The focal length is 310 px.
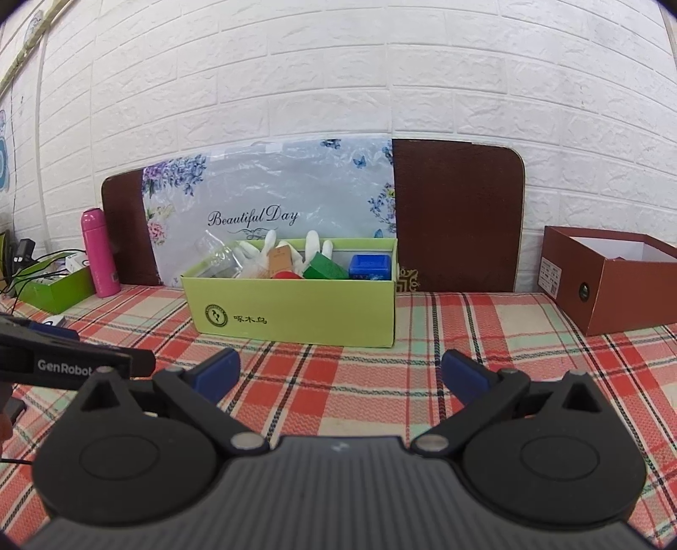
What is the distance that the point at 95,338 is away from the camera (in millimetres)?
389

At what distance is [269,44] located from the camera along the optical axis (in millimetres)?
425

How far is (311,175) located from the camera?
0.474 meters

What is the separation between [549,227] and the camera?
0.426 meters

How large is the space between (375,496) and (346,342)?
33.1 centimetres

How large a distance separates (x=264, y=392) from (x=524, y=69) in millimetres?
602

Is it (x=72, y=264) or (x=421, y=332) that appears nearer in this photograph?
(x=421, y=332)

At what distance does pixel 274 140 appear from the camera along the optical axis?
486 millimetres

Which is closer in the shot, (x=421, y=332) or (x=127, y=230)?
(x=421, y=332)

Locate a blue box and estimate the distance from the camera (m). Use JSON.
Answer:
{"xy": [369, 267], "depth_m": 0.396}

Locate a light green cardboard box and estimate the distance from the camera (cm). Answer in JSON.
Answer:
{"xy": [296, 315], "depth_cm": 36.6}

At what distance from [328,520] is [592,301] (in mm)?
423

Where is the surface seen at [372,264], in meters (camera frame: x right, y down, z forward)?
(0.043, -0.012, 0.407)

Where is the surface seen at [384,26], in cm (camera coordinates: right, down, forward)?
(7.3, -39.9, 38.7)

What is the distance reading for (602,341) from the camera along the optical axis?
30.2 cm

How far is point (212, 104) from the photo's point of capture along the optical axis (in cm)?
47.7

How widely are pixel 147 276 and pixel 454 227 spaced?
2.039ft

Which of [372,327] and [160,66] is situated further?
[160,66]

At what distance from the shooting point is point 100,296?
0.554 m

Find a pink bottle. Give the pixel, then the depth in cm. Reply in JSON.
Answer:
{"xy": [100, 254], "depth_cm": 53.8}

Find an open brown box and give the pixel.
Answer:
(614, 279)
